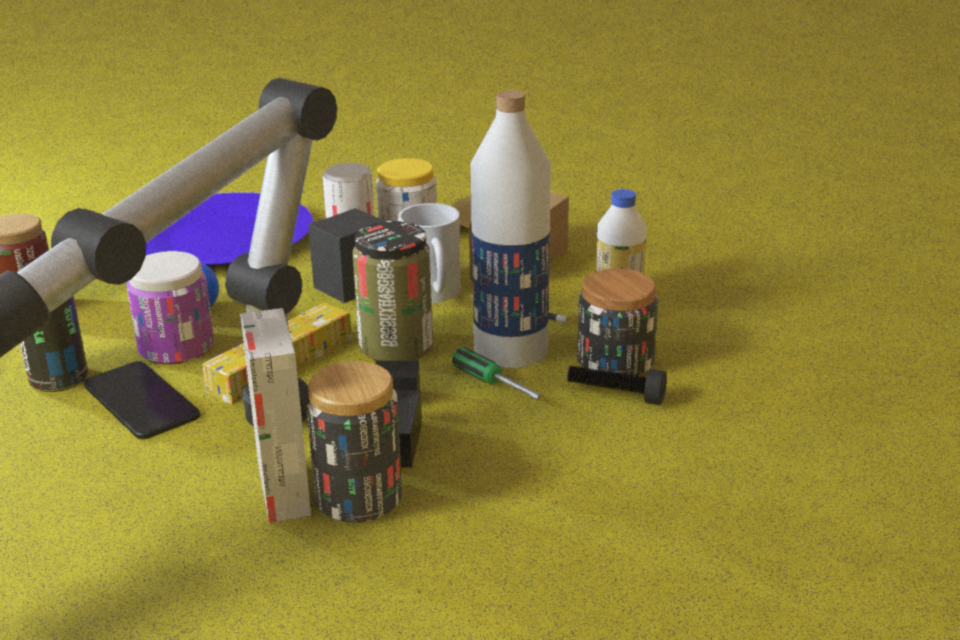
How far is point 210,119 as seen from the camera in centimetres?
219.6

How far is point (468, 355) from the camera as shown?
4.422ft

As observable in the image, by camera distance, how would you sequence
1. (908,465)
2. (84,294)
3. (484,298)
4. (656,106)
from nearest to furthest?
(908,465) → (484,298) → (84,294) → (656,106)

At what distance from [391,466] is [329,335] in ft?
1.091

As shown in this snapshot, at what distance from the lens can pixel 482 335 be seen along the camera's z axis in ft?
4.491

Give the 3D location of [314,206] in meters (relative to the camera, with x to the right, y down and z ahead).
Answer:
(-0.253, -0.174, 1.813)

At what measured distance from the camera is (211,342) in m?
1.411

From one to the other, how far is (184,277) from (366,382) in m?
0.366

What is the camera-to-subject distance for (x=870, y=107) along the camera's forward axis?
2.207 meters

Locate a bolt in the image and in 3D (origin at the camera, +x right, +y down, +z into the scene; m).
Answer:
[623, 382], at (0.157, 0.068, 1.293)

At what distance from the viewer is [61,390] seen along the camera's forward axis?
1.335 m

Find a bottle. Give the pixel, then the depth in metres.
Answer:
[511, 239], 1.295 metres

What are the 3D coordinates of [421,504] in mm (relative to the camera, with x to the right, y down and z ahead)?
(-56, 178, 1141)

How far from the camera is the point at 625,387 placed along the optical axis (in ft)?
4.249

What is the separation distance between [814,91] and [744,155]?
40.9 cm

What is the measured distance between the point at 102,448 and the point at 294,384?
0.297 meters

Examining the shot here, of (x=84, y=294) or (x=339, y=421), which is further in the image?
(x=84, y=294)

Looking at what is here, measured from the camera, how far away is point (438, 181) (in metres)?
1.900

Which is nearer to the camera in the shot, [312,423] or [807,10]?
[312,423]
